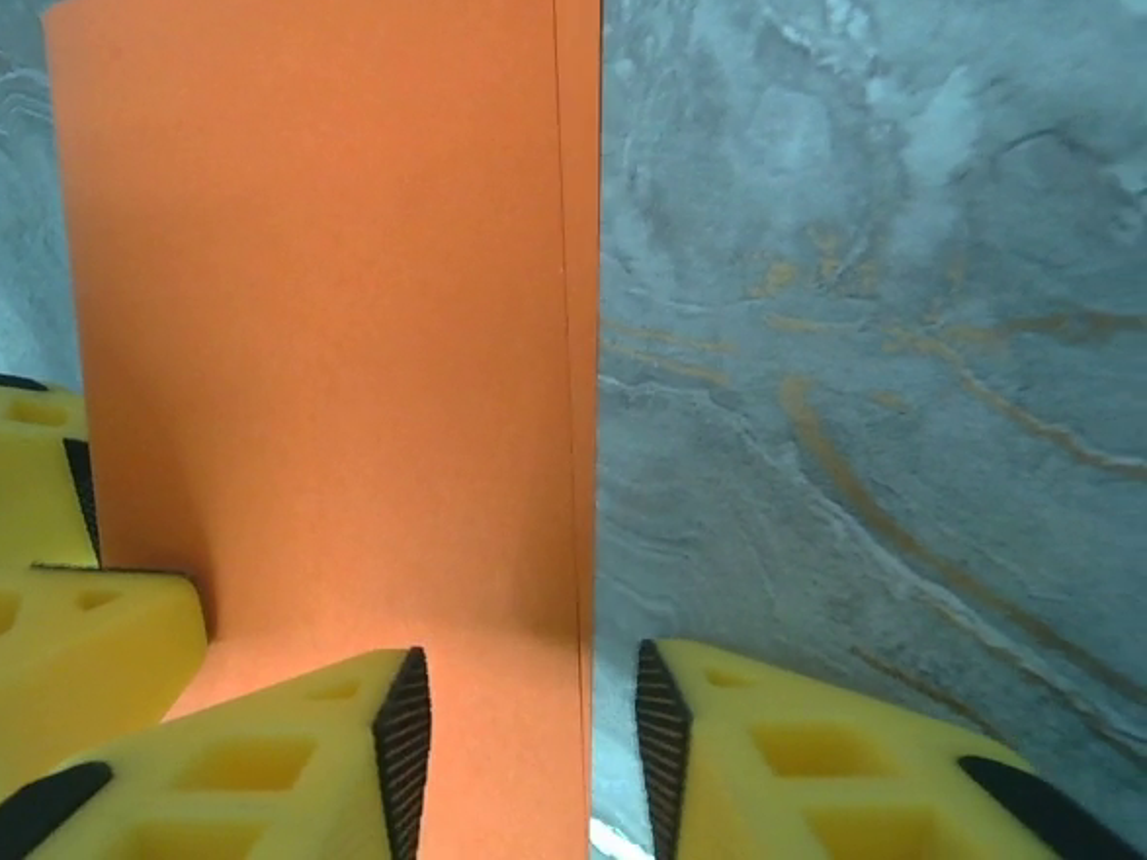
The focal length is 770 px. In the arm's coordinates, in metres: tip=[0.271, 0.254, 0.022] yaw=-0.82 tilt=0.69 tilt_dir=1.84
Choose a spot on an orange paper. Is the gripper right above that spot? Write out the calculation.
Orange paper: at (311, 141)
Where the gripper would land: (576, 649)
Offset right in the image ≈ -0.037 m
Offset up in the image ≈ 0.069 m
Image right, in the arm's axes = (cos(yaw), sin(yaw)) = (cos(-0.82), sin(-0.82)) = (0.682, -0.731)
Image up, in the arm's axes = (-sin(yaw), cos(yaw)) = (0.731, 0.682)
Move = offset right * image right + offset up * image up = -0.037 * (0.682, -0.731) + 0.069 * (0.731, 0.682) = (0.025, 0.074) m
Goal = tip + move = (0.271, 0.254) + (0.025, 0.074) = (0.296, 0.328) m
Distance to move = sqrt(0.025^2 + 0.074^2) = 0.078 m
Lined up (within 0.02 m)? 0.078 >= 0.02, so no
